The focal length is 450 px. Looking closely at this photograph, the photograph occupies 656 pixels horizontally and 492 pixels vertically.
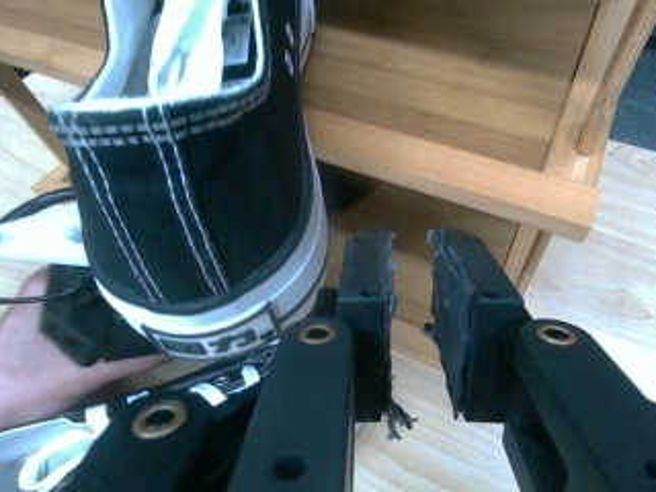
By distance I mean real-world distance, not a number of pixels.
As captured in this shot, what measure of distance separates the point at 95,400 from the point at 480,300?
0.27 metres

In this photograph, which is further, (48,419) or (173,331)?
(48,419)

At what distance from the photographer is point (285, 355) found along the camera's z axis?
0.07 meters

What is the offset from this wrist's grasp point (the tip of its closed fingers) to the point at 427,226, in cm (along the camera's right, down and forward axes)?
(6.9, -2.3, 27.3)

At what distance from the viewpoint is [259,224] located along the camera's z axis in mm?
109

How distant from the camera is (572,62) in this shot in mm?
205

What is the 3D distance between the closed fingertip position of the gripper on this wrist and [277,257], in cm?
3.2

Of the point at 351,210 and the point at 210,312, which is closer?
the point at 210,312

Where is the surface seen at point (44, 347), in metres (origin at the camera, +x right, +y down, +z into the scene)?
(-0.154, 0.055, 0.256)

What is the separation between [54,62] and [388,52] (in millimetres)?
176

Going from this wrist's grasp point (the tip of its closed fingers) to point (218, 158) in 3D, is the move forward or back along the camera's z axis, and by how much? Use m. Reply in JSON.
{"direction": "back", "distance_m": 0.019}

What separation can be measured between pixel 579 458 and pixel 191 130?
0.260 ft

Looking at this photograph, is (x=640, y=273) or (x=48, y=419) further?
(x=640, y=273)

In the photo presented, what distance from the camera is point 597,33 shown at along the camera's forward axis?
0.21 m

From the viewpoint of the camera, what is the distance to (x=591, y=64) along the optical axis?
19.7cm

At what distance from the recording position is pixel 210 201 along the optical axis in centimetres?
9.5

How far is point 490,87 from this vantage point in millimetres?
202

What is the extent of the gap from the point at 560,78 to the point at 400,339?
200 millimetres

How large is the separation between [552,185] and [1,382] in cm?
29.5

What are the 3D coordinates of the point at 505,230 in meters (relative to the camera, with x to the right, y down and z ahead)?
(0.151, -0.013, 0.369)

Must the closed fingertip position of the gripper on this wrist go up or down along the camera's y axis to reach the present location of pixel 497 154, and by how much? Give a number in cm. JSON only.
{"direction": "up", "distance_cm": 4.4}

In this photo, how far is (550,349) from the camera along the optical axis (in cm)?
6.4

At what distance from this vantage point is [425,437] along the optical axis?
29.1 cm

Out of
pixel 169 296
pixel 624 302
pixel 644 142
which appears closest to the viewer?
pixel 169 296

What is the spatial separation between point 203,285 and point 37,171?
1.566ft

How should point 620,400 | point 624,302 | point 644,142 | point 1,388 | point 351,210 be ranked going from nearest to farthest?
point 620,400
point 1,388
point 624,302
point 351,210
point 644,142

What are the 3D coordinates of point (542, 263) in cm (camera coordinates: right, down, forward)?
(17.6, 1.4, 35.2)
